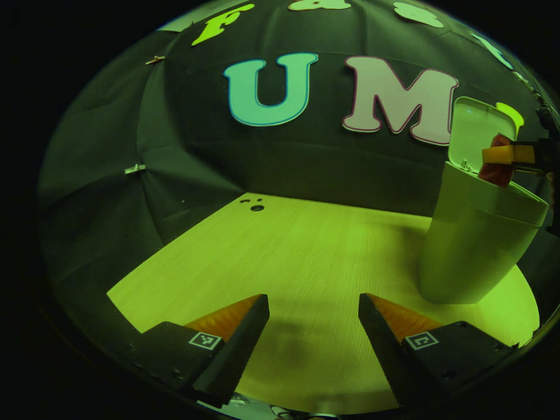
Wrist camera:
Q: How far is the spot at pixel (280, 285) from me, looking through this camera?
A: That's 37.1 cm.
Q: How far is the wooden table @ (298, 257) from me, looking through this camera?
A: It's roughly 45.4 cm from the lens.
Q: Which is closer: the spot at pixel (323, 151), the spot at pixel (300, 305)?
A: The spot at pixel (300, 305) is the nearer one.
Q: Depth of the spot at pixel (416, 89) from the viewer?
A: The depth is 31.1 cm.
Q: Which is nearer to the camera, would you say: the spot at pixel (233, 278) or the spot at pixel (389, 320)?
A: Closer: the spot at pixel (389, 320)
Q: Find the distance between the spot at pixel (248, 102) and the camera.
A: I'd say 54.1 cm.
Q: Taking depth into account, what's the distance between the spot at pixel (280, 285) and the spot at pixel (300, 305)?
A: ~7.2 cm
